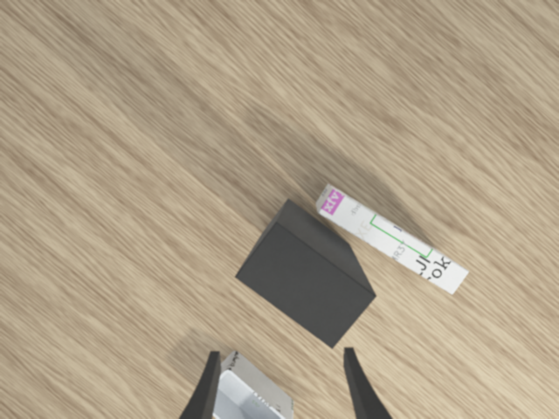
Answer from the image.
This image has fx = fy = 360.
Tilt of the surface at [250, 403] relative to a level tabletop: 0°
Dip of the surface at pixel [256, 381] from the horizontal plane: 90°
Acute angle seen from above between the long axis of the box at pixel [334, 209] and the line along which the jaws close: 33°
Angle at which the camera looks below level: 81°
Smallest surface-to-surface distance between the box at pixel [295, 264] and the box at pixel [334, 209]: 0.4 inches
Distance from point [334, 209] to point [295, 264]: 3.0 inches
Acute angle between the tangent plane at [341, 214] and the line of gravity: 90°
